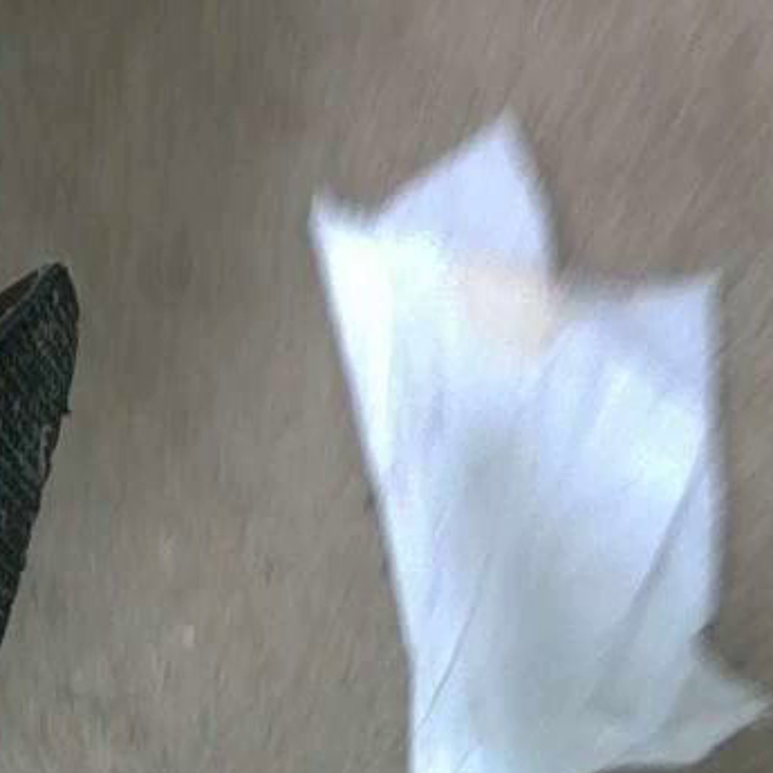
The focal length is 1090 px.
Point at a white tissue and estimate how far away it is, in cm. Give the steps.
Pixel: (534, 415)
Edge pixels: (392, 569), (714, 532)
Size in pixels = √((714 − 392)² + (569 − 532)²) = 324 px
Physical size ≈ 6.9 cm
Depth = focal length × physical size ÷ size in pixels = 1090 × 6.9 ÷ 324 = 23.2 cm
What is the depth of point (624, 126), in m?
0.25
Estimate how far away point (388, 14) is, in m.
0.26
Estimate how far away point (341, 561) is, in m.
0.24
